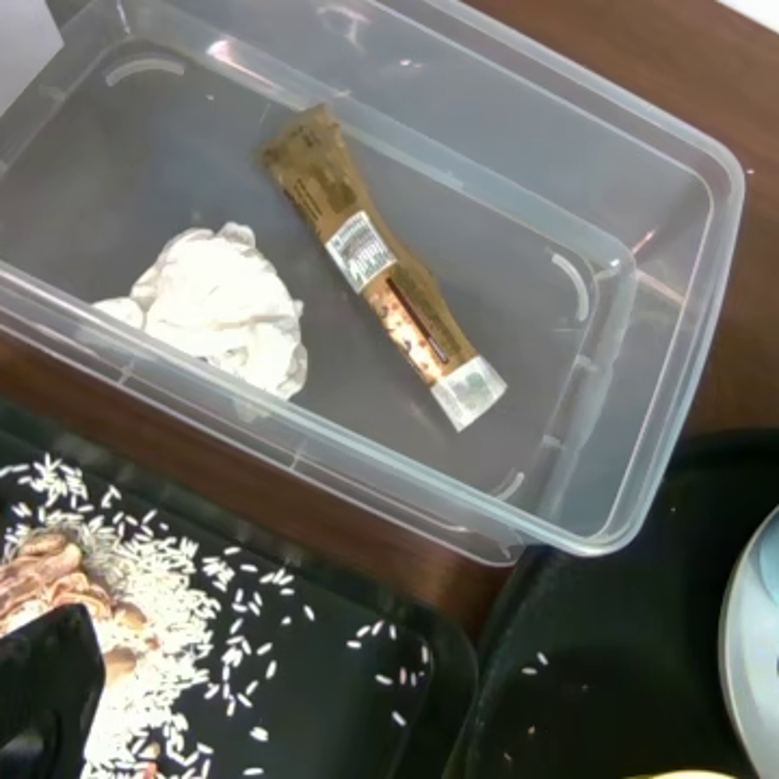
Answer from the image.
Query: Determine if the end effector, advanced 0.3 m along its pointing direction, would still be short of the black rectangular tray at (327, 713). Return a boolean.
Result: false
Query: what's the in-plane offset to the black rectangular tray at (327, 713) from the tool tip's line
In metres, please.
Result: The move is 0.049 m left and 0.178 m down.
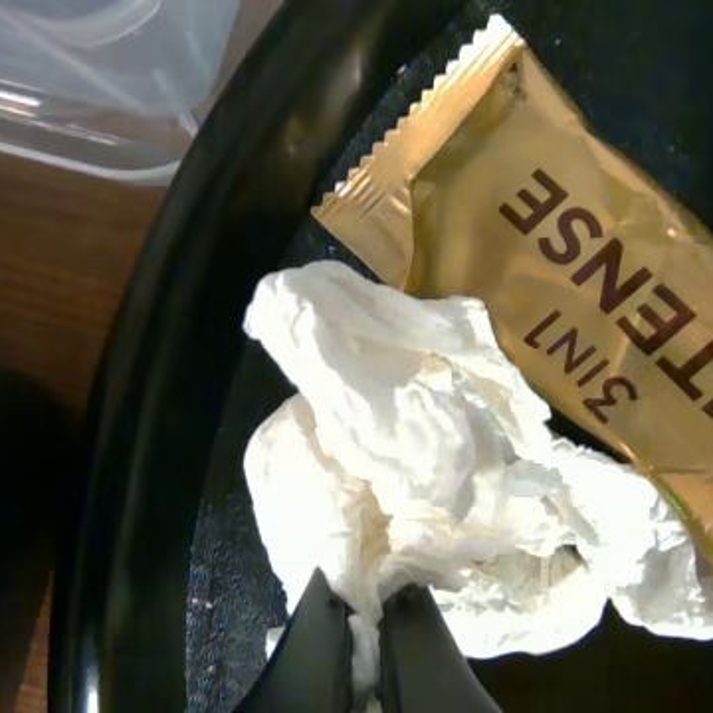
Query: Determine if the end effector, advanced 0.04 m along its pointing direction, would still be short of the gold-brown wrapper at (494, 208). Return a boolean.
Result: false
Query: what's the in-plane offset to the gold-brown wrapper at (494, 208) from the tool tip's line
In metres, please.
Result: The move is 0.019 m right and 0.049 m up.
